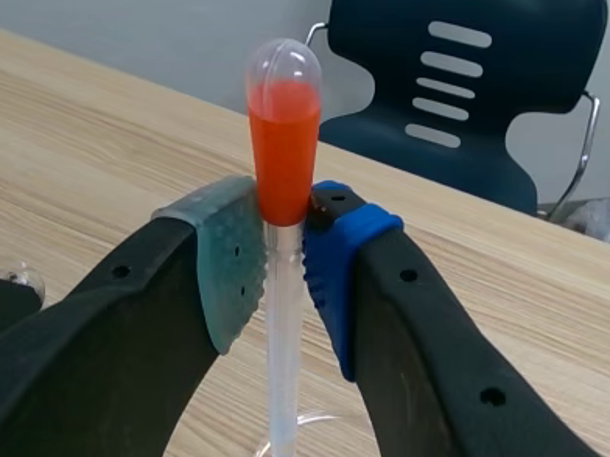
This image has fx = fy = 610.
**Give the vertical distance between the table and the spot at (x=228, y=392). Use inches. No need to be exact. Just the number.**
0

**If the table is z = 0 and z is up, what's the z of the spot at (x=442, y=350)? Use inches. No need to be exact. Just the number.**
10

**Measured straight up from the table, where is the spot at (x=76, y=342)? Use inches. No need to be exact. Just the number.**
10

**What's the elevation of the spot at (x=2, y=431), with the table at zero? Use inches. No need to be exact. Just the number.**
10

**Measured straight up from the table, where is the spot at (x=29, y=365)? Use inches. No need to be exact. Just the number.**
10

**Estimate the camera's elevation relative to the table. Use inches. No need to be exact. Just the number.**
12

